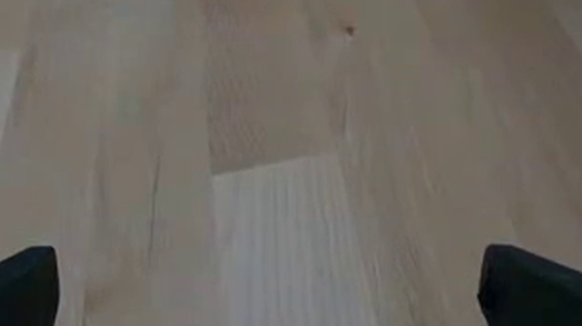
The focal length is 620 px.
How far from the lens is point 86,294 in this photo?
189mm

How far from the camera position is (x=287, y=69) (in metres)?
0.240

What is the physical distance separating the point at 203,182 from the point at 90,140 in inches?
2.11

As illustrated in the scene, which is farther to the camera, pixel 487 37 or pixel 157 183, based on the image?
pixel 487 37

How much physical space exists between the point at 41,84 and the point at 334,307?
0.535ft

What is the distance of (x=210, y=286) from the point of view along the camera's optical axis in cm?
18.6

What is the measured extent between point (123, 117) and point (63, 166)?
3.0 cm

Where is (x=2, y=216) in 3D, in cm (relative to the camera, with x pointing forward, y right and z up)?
(21.3, -10.5, -1.9)

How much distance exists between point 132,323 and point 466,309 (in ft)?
0.310

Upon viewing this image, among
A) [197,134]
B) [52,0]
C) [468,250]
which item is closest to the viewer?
[468,250]

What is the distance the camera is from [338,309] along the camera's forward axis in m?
0.176

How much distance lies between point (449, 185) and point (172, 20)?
14.4 centimetres

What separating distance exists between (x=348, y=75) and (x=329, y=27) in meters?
0.029

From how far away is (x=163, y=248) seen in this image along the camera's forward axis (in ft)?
0.643

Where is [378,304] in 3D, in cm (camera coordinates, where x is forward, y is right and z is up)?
(17.6, 2.4, -3.9)

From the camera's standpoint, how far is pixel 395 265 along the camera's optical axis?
18.2cm

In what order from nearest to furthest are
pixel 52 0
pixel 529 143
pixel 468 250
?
pixel 468 250
pixel 529 143
pixel 52 0

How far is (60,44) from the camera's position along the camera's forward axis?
27.4cm

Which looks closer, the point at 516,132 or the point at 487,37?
the point at 516,132

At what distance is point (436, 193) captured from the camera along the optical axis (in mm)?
196

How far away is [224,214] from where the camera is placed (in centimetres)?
20.1

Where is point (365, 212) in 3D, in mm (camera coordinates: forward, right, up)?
(195, 22, -15)
